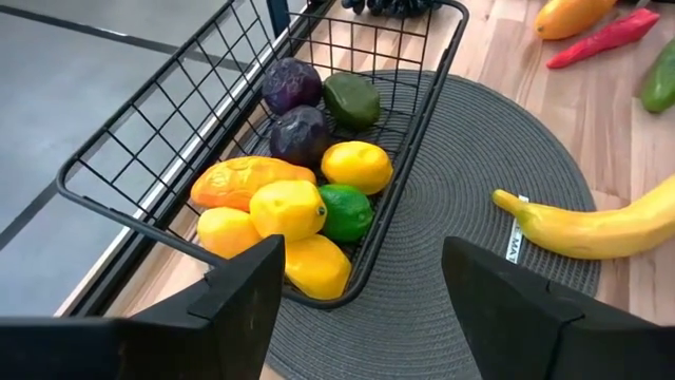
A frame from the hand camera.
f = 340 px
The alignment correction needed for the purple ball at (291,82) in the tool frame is 6cm to the left and 4cm up.
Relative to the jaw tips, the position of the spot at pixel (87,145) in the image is higher.
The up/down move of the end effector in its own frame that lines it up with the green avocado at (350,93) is 3cm up.
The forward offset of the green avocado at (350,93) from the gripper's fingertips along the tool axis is 29cm.
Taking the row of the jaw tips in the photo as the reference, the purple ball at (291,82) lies above it.
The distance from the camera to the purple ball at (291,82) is 36cm.
